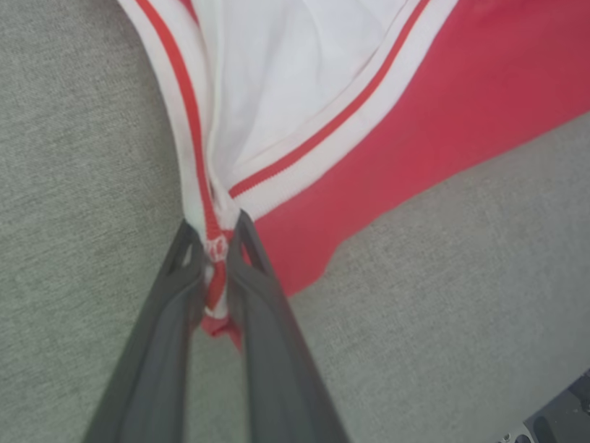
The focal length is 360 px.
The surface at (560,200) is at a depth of 20.7 centimetres.
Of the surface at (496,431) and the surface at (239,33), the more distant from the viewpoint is the surface at (496,431).
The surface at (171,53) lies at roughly 11.6 centimetres from the camera.
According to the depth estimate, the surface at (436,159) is 17.5 centimetres from the camera.
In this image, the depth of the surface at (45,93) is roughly 12.0 centimetres.
